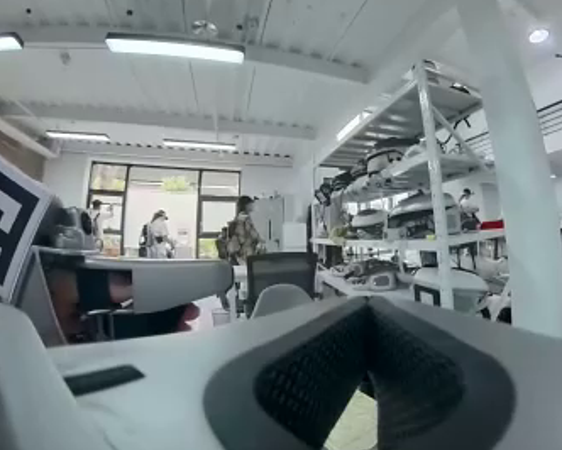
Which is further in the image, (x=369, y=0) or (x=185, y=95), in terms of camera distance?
(x=185, y=95)

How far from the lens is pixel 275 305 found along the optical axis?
1453 millimetres

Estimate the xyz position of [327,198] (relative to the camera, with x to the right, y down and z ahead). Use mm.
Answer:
(377, -212, 2118)

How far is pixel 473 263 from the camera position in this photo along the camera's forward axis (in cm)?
287.9

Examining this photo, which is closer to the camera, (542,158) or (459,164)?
(542,158)

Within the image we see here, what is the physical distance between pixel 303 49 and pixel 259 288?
2028mm

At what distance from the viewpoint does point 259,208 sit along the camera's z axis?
5224mm

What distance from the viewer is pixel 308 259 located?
171.5cm

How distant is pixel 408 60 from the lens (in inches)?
65.20

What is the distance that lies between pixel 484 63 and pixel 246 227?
2.857m

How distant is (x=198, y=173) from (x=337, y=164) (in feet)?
11.876

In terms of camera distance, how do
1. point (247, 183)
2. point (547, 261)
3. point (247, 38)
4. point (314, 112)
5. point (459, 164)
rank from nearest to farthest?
point (547, 261) < point (459, 164) < point (247, 38) < point (314, 112) < point (247, 183)

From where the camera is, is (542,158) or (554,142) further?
(554,142)

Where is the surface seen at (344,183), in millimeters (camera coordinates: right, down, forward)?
(456, -298, 1836)

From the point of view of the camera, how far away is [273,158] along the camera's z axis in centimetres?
531.4

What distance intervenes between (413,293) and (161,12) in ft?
8.811

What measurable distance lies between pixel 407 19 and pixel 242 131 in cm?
281.8

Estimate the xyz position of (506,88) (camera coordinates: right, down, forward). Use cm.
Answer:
(107.3, -64.3, 79.2)

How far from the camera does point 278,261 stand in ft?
5.540

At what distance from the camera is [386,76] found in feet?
6.269

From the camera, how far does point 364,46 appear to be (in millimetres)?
1866

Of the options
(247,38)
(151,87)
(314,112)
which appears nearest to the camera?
(247,38)

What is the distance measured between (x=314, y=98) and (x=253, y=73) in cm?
86.6
